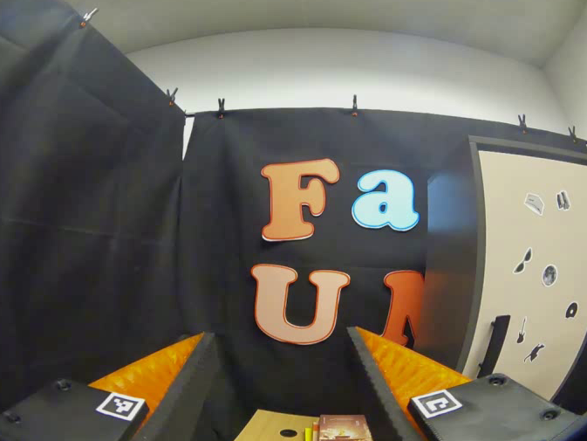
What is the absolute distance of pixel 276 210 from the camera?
93.6 centimetres

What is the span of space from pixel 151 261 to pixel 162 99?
65.0 centimetres

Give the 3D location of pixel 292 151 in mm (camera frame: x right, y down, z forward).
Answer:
(-2, -279, 968)

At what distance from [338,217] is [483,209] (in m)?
0.526

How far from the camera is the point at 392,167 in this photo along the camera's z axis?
0.917 meters

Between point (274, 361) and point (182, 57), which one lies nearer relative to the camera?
point (274, 361)

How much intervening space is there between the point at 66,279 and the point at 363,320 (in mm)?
845

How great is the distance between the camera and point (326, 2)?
136.8 centimetres

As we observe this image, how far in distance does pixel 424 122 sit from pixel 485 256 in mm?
740

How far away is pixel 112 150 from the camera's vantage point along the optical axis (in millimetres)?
632

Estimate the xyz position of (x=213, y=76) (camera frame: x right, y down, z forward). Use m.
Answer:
(-0.542, -1.118, 1.615)

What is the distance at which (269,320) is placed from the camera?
2.900ft

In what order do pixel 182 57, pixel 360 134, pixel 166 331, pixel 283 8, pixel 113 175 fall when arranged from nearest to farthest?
pixel 113 175 → pixel 166 331 → pixel 360 134 → pixel 283 8 → pixel 182 57

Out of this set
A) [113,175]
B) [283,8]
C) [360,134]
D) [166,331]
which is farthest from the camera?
[283,8]

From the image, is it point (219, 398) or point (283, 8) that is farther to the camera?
point (283, 8)

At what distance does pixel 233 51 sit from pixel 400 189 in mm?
1679

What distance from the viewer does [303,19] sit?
158.0 centimetres

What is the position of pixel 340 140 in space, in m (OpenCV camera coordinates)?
(0.173, -0.328, 0.960)

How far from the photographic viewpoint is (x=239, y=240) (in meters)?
0.945

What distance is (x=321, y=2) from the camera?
53.93 inches

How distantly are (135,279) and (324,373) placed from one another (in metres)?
0.697

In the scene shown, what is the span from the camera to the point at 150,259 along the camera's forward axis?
2.536ft

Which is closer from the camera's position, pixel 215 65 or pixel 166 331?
pixel 166 331
